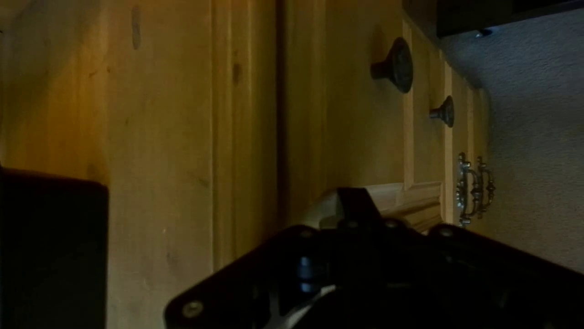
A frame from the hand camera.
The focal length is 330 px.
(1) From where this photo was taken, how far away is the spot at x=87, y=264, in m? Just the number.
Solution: 0.162
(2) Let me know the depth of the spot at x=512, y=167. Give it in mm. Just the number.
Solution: 698
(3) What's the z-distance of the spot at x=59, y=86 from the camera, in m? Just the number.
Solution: 0.214
